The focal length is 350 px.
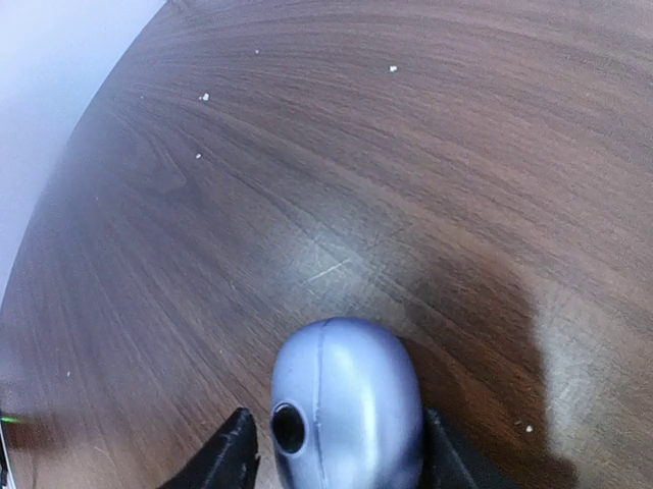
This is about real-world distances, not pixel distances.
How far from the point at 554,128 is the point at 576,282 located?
0.057m

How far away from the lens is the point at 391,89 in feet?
0.474

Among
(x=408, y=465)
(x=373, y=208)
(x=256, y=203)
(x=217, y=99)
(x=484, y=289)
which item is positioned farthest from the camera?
(x=217, y=99)

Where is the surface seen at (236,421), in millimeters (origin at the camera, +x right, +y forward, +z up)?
(-26, 84, -49)

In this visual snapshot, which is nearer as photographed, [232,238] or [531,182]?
[531,182]

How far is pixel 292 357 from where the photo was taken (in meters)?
0.091

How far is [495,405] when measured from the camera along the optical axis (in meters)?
0.088

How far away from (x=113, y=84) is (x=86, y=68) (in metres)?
0.127

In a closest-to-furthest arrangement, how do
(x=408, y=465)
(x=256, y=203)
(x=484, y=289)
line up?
1. (x=408, y=465)
2. (x=484, y=289)
3. (x=256, y=203)

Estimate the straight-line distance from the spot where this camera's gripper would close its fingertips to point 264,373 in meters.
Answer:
0.045

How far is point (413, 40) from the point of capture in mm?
149

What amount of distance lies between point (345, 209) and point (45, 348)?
319 millimetres

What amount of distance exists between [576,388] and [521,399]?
1.8 cm

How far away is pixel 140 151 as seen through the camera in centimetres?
24.2

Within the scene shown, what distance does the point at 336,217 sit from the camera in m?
0.135

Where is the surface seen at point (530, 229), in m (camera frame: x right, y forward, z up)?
(0.065, 0.100, 0.004)

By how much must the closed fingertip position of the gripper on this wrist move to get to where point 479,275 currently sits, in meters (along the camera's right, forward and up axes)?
(0.046, 0.011, 0.044)

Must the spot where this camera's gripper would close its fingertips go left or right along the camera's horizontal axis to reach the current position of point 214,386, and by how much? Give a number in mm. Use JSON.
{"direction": "left", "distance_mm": 53}

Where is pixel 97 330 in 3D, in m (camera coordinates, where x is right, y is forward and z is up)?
(-0.161, 0.196, -0.061)

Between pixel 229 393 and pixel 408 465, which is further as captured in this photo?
pixel 229 393

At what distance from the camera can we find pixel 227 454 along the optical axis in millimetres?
68

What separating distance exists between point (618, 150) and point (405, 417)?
115mm

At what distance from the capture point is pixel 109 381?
0.174 metres

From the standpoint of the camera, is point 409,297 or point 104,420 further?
point 104,420

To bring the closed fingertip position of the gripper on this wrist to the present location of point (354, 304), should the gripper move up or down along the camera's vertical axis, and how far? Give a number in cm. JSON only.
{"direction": "up", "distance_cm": 3.3}

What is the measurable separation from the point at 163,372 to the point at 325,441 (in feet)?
0.382

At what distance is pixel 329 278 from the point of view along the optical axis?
0.421 feet
